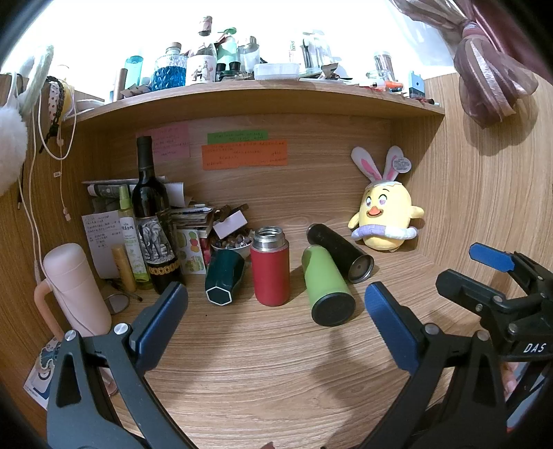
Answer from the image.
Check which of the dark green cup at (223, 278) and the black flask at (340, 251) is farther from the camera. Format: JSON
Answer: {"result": "black flask"}
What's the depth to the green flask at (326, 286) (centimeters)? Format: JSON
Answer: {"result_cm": 29.0}
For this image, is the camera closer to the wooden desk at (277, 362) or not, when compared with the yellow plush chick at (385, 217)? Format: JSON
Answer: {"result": true}
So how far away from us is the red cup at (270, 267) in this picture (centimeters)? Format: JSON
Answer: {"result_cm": 31.7}
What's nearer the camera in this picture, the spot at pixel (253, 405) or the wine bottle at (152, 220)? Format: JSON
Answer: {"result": "spot at pixel (253, 405)"}
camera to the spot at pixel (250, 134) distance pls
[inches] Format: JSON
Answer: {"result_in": 19.0}
